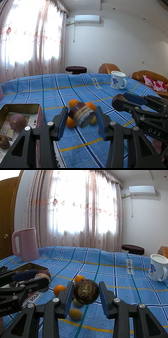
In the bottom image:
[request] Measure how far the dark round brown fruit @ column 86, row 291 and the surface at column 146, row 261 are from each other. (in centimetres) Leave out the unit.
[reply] 41.4
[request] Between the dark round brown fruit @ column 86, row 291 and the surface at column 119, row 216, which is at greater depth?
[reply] surface at column 119, row 216
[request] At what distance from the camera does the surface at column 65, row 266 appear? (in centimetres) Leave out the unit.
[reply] 41.1
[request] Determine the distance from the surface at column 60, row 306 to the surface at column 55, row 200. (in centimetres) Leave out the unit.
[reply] 133.3
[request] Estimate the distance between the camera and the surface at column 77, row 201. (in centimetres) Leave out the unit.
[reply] 126.4
